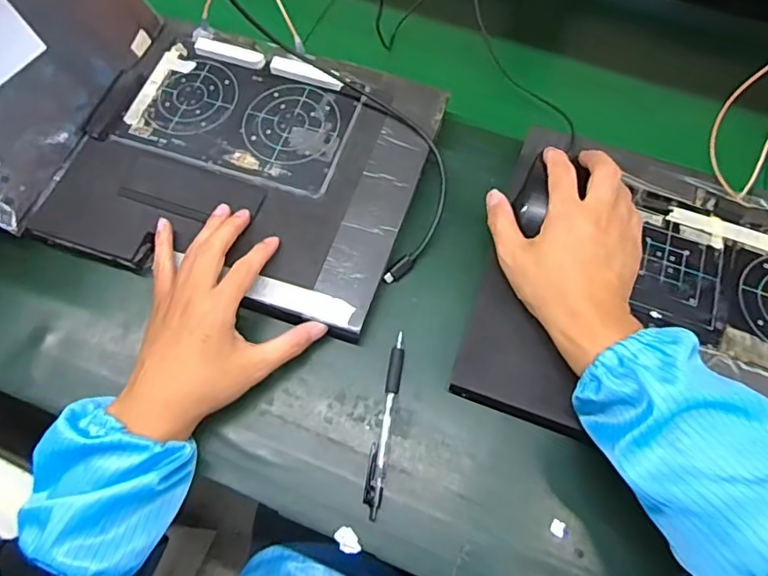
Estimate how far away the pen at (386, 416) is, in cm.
44.3
